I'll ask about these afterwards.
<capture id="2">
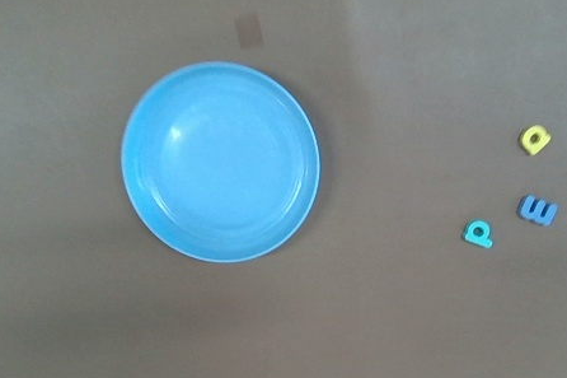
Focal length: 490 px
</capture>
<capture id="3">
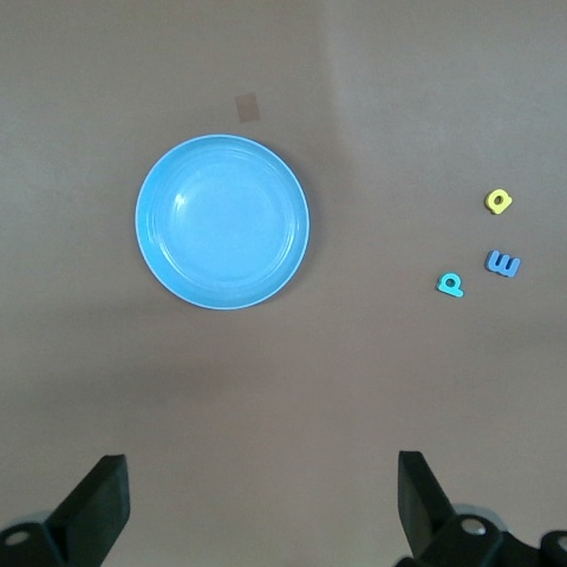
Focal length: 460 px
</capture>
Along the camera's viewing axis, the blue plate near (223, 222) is 53.8 cm out.
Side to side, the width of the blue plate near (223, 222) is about 19.9 cm.
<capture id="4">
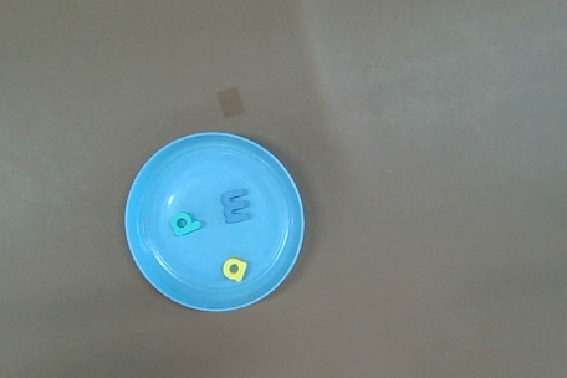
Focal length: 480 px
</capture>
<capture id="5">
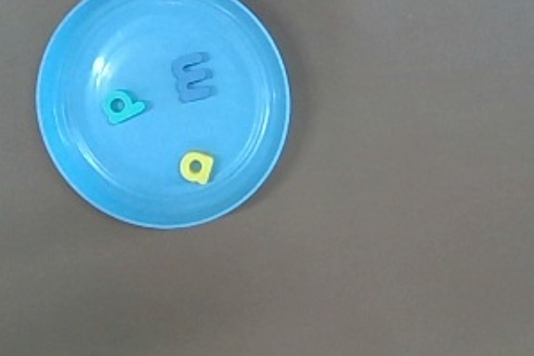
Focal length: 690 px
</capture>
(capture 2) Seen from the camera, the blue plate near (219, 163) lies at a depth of 51.0 cm.
